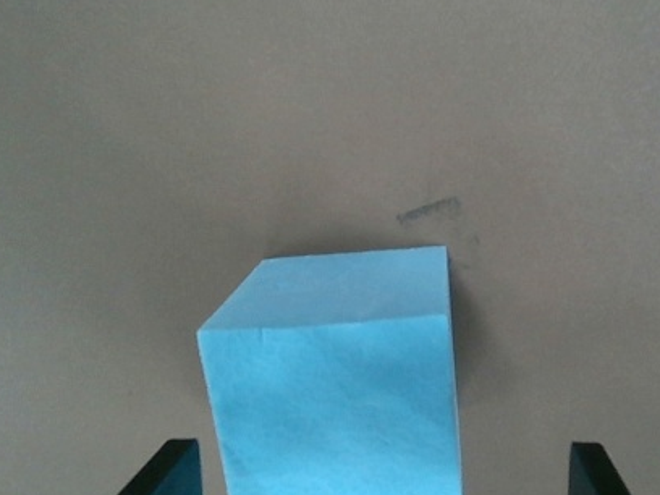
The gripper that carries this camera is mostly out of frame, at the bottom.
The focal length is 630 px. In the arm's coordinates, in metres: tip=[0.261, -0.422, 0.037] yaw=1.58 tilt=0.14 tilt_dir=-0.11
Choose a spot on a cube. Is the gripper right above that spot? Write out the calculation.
Cube: pixel (338, 403)
Going straight down, the gripper lands at: (384, 476)
Error right in the image ~ -0.009 m
Error up in the image ~ 0.028 m
Image right, in the arm's axes = (cos(yaw), sin(yaw)) = (cos(1.58), sin(1.58)) = (-0.009, 1.000)
Image up, in the arm's axes = (-sin(yaw), cos(yaw)) = (-1.000, -0.009)
Move = error right * image right + error up * image up = -0.009 * (-0.009, 1.000) + 0.028 * (-1.000, -0.009) = (-0.028, -0.009) m
Target = tip + move = (0.261, -0.422) + (-0.028, -0.009) = (0.233, -0.431) m
Length of the move = sqrt((-0.028)**2 + (-0.009)**2) = 0.029 m
Lined up (within 0.02 m)? 0.029 >= 0.02, so no
